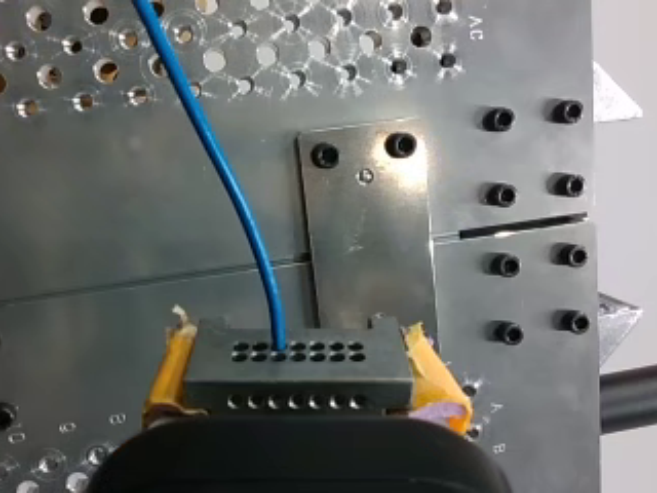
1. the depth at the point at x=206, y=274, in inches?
About 9.6 in
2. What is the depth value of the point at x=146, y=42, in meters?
About 0.225 m
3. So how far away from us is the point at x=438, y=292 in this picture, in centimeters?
About 26.4 cm
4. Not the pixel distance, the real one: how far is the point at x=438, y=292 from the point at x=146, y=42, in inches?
About 6.0 in
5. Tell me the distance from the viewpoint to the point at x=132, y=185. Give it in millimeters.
About 233 mm
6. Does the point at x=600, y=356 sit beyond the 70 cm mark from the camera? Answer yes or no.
No
